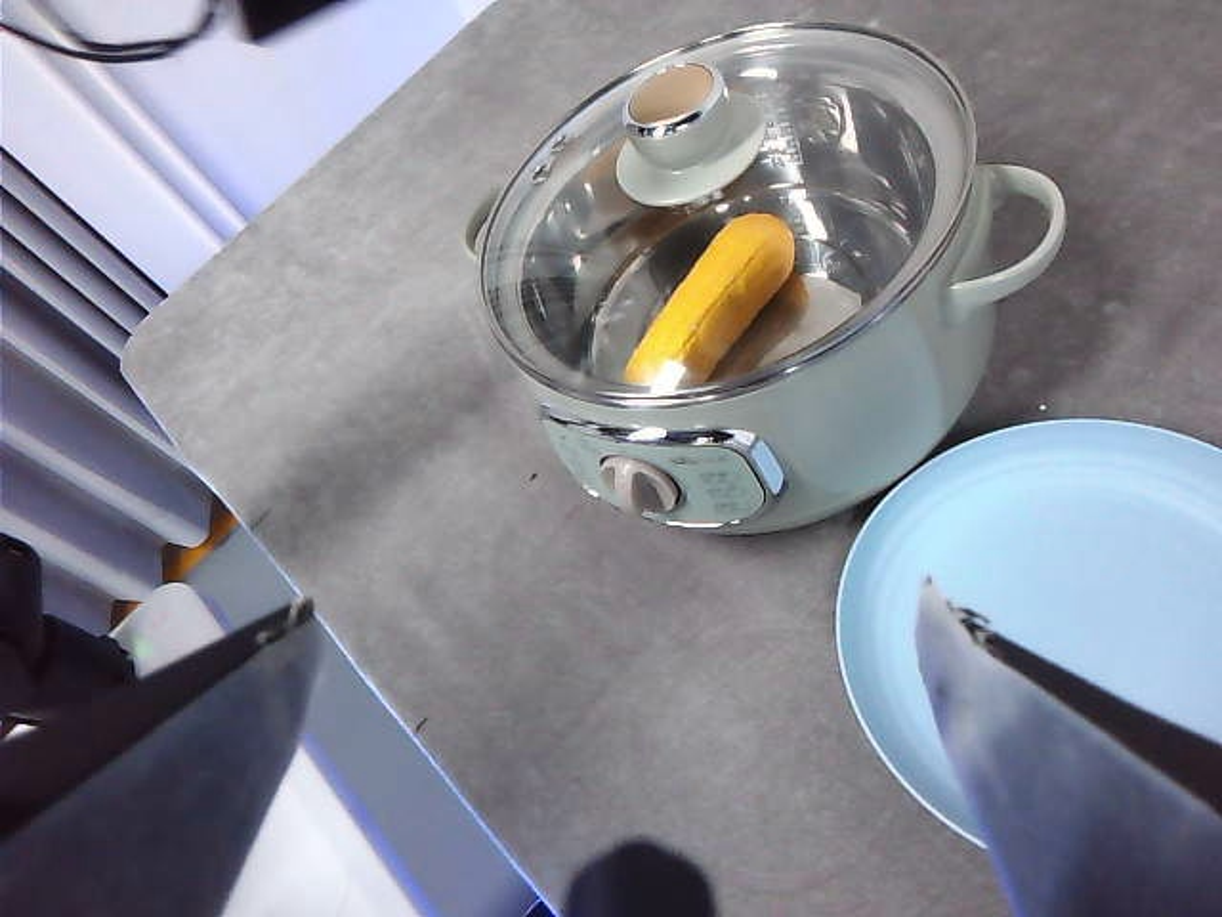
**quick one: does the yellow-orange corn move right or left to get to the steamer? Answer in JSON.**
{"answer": "right"}

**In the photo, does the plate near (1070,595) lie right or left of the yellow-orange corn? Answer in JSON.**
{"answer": "right"}

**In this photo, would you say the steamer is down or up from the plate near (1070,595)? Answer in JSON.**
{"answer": "up"}

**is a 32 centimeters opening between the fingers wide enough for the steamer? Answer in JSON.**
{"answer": true}

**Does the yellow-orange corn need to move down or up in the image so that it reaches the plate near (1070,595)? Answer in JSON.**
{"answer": "down"}

